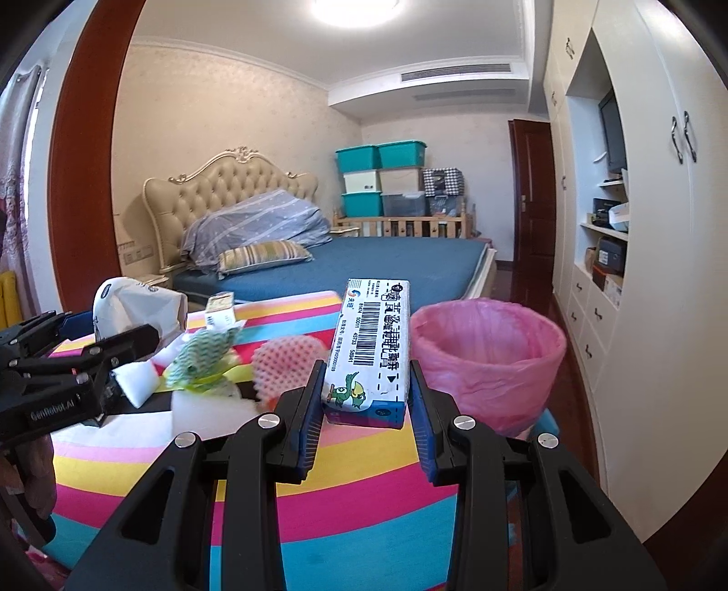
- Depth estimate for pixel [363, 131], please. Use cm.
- 406.1 cm, roughly.
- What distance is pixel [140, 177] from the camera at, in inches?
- Approximately 56.7 in.
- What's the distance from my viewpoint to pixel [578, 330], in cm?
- Roughly 139.2 cm from the viewpoint.
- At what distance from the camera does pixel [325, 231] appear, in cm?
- Estimated at 250.6 cm.
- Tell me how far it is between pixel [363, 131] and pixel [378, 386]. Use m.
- They're about 4.883 m apart.
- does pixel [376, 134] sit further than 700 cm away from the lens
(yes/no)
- no
